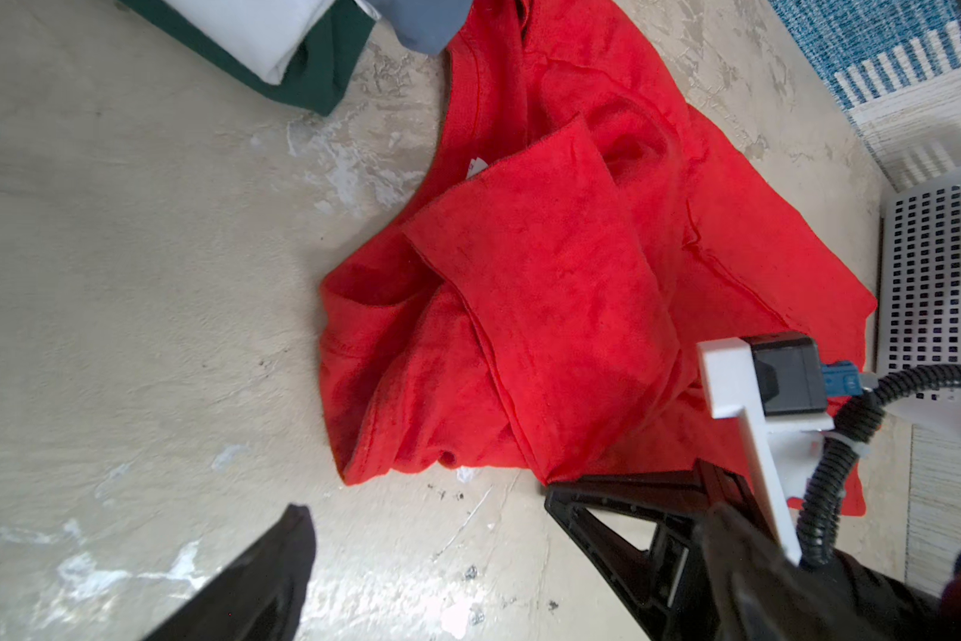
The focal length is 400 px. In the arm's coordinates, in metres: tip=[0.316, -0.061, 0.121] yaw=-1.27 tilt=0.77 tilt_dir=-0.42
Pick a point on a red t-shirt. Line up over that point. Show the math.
Red t-shirt: at (526, 309)
Spot straight below the gripper: (393, 441)
Offset right in the image ≈ 0.063 m
Offset up in the image ≈ 0.053 m
Image right, in the arm's axes = (cos(yaw), sin(yaw)) = (cos(-1.27), sin(-1.27)) = (0.296, -0.955)
Image up, in the arm's axes = (-sin(yaw), cos(yaw)) = (0.955, 0.296)
Move = offset right · image right + offset up · image up = 0.063 · (0.296, -0.955) + 0.053 · (0.955, 0.296) = (0.069, -0.044) m
New position = tip + move = (0.316, -0.061) + (0.069, -0.044) = (0.385, -0.105) m
Length of the move = √(0.069² + (-0.044)²) = 0.082 m
Lined up before the move (within 0.02 m)? 0.082 ≥ 0.02, so no
